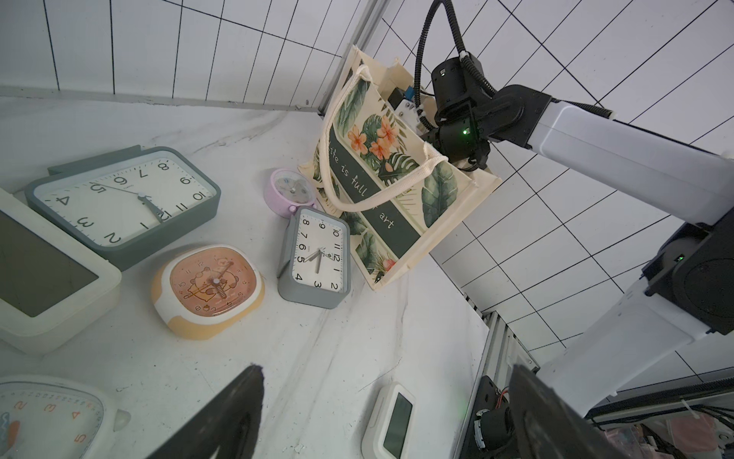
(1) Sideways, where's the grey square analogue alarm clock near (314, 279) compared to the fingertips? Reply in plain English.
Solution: For the fingers to line up with the grey square analogue alarm clock near (314, 279), the hand should shift 92 mm to the left.
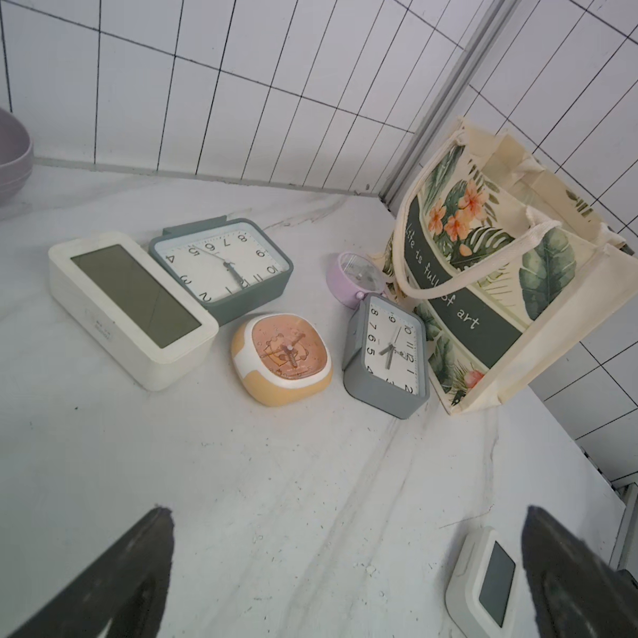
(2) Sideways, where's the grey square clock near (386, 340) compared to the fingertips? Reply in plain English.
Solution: For the fingers to line up with the grey square clock near (386, 340), the hand should shift 62 mm to the right.
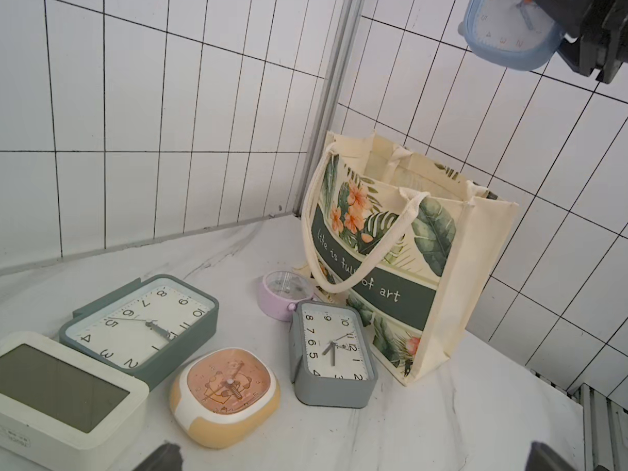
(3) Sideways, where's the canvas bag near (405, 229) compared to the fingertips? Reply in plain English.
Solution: For the fingers to line up with the canvas bag near (405, 229), the hand should shift 74 mm to the right.
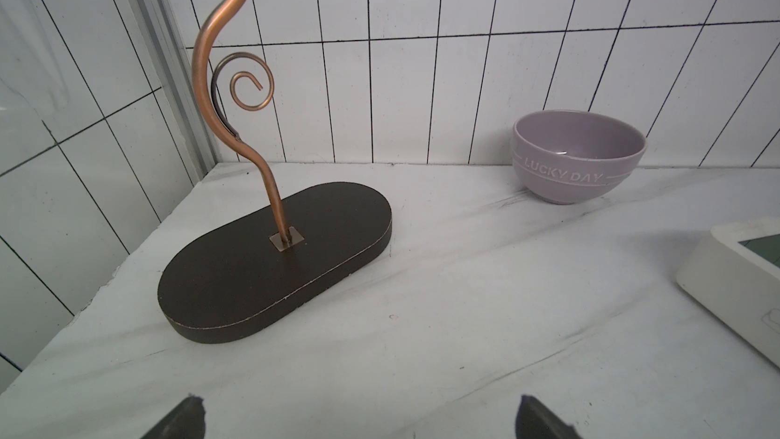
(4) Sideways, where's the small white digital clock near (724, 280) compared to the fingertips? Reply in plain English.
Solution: For the fingers to line up with the small white digital clock near (724, 280), the hand should shift 249 mm to the right.
